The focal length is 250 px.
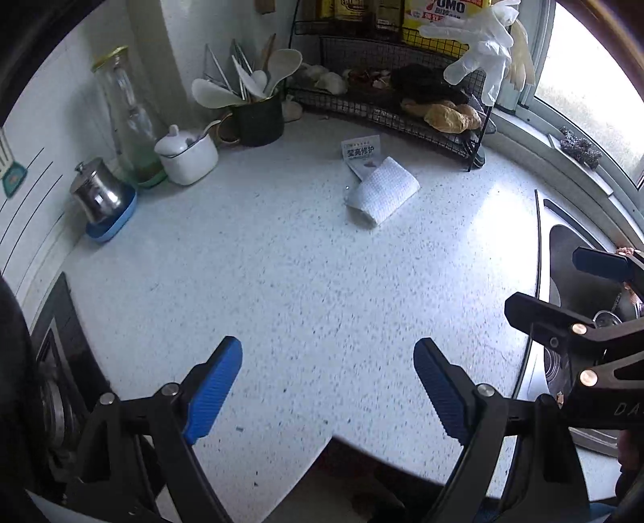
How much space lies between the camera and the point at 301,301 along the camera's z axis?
0.236m

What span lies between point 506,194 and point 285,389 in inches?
16.57

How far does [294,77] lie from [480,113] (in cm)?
35.2

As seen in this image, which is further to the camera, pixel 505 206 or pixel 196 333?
pixel 505 206

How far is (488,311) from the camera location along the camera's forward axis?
0.723 feet

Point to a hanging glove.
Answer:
(483, 52)

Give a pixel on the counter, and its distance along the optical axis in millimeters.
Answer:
(282,290), 242 millimeters

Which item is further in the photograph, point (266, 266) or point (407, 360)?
point (266, 266)

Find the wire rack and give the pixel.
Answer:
[403, 109]

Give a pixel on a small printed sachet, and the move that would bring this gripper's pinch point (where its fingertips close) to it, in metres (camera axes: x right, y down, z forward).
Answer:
(360, 151), offset (0.054, -0.214, 0.210)

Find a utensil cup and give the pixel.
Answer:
(258, 117)

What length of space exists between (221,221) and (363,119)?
330 millimetres

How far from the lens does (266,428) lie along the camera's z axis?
0.177 metres

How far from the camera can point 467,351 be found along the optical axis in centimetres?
20.3

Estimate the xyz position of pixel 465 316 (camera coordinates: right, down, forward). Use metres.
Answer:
(0.144, 0.048, 0.220)

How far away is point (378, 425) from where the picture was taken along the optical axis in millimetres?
176

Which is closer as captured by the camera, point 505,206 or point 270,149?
point 505,206

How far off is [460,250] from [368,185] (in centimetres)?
13.8

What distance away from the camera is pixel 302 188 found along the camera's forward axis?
1.029 feet

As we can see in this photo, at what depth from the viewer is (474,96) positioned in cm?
31.4

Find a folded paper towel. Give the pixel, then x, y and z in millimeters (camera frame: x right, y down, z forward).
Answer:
(384,189), at (73, -98, 284)

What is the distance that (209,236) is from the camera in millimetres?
281

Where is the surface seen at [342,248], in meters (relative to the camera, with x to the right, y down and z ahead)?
(0.019, -0.023, 0.265)
